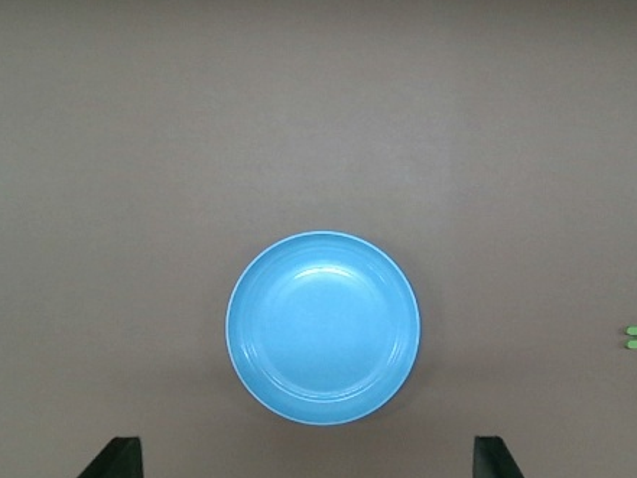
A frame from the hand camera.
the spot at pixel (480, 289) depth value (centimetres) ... 58.5
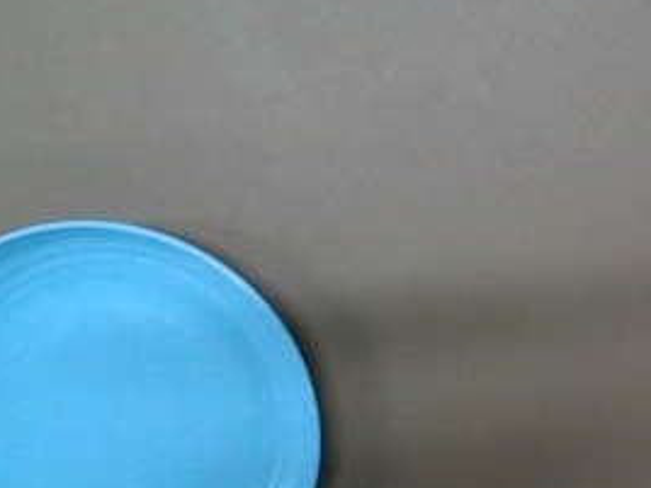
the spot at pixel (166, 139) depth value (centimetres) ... 44.5
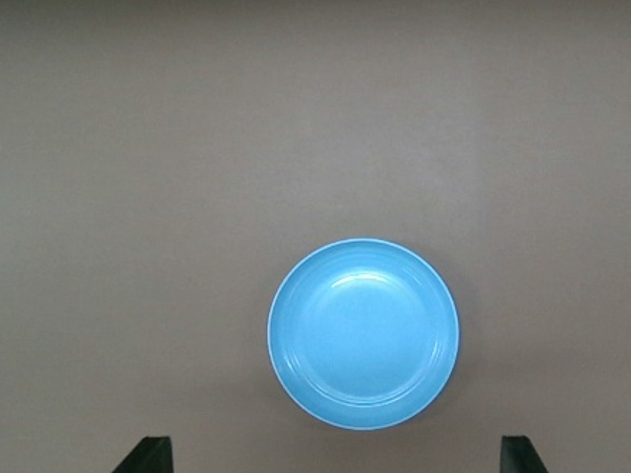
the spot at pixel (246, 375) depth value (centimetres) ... 60.7
